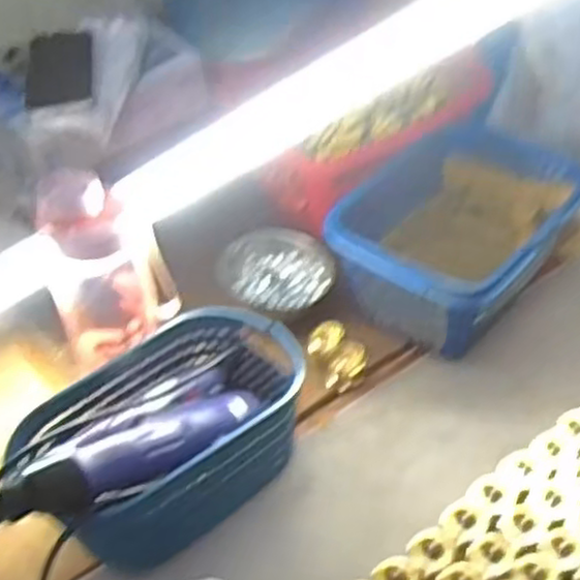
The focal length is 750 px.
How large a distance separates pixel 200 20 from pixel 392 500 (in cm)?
61.9

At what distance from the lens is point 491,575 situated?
1.624 feet

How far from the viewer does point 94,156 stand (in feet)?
2.630

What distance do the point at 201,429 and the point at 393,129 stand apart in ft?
1.353

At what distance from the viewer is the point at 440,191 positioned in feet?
2.685

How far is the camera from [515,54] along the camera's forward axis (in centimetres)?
109.0

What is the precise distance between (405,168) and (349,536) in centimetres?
39.5

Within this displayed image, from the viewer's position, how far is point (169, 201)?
62.1 cm

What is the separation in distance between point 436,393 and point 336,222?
180 mm

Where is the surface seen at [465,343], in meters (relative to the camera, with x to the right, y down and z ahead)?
(0.163, 0.052, 0.690)

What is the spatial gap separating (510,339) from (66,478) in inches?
17.55

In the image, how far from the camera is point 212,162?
628 mm

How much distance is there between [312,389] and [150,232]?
0.208 m

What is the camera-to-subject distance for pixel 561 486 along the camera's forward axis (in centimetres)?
54.3

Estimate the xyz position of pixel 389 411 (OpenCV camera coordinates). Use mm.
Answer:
(91, 112, 670)

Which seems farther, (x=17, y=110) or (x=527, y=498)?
(x=17, y=110)

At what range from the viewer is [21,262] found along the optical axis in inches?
28.70

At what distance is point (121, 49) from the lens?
32.30 inches

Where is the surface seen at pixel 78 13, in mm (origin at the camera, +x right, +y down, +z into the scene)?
(-221, -282, 867)

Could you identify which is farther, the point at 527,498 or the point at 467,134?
the point at 467,134
